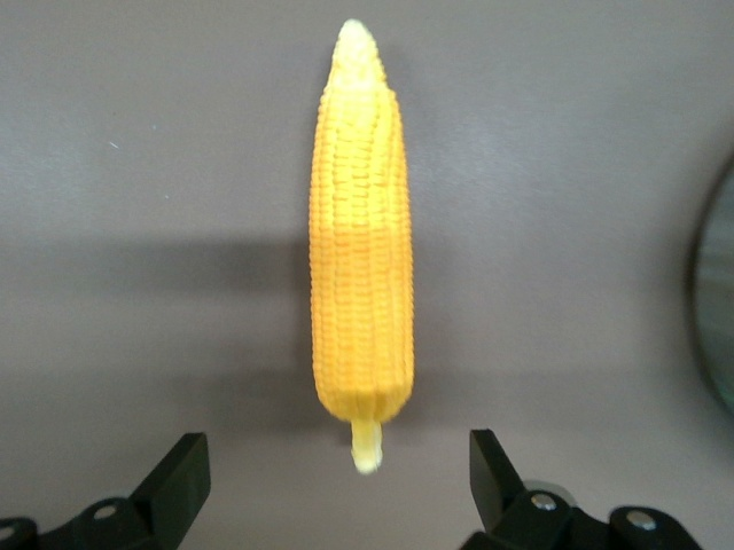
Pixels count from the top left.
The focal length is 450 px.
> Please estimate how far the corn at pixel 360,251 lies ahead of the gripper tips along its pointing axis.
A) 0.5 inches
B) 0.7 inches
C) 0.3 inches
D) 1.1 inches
D
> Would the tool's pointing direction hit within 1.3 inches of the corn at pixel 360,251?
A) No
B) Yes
A
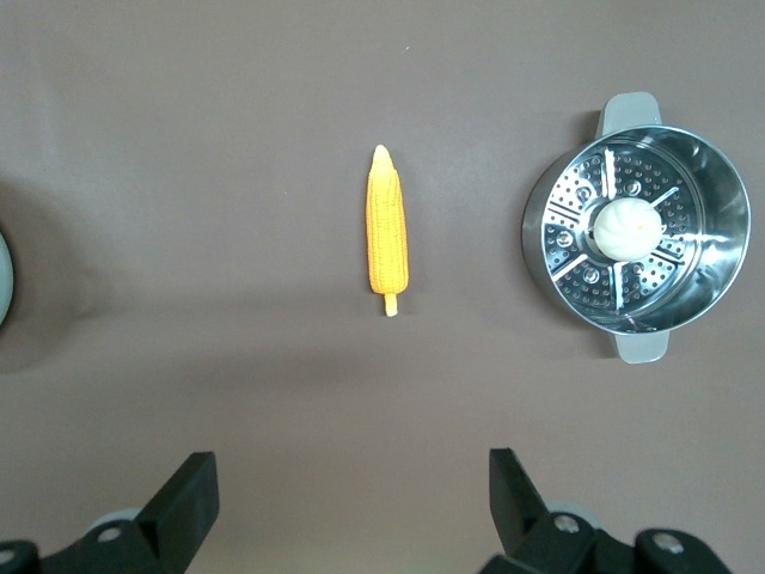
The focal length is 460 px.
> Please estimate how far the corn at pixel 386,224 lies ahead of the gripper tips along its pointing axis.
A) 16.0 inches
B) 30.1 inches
A
